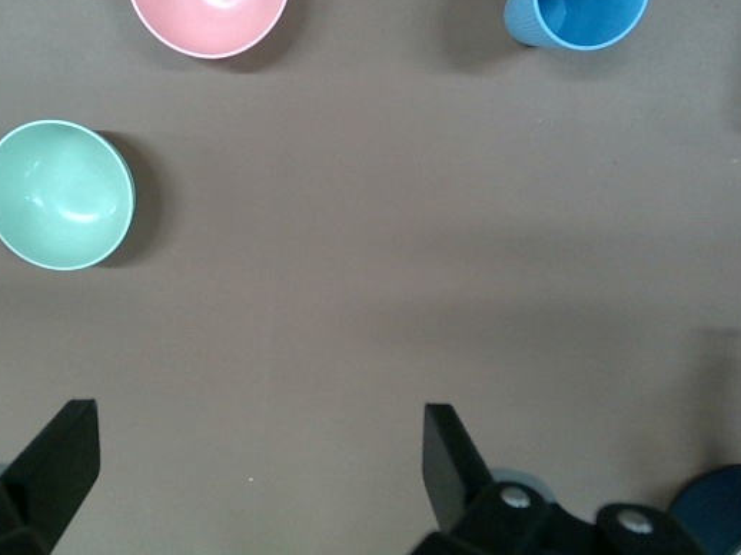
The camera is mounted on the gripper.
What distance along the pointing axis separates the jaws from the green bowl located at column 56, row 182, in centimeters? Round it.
38 centimeters.
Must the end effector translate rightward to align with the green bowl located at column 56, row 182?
No.
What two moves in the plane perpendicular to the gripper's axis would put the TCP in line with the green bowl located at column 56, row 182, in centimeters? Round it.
22 centimeters left and 5 centimeters up.
